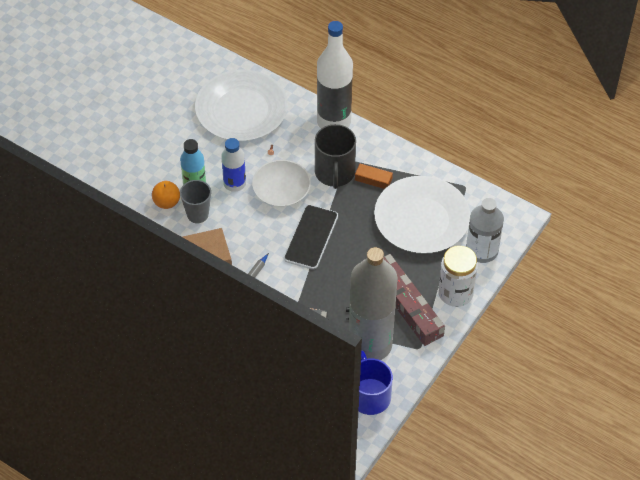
Order the mug at 374,386 and point 626,124 by distance to the camera: which is closest? Answer: mug at 374,386
How far does the plate at 422,214 lie from the point of view of this shot, in centimeters? Roughly is fine. Digits only. Answer: 331
Distance of point 222,253 from camera < 600 centimetres? Reply YES or NO. Answer: YES
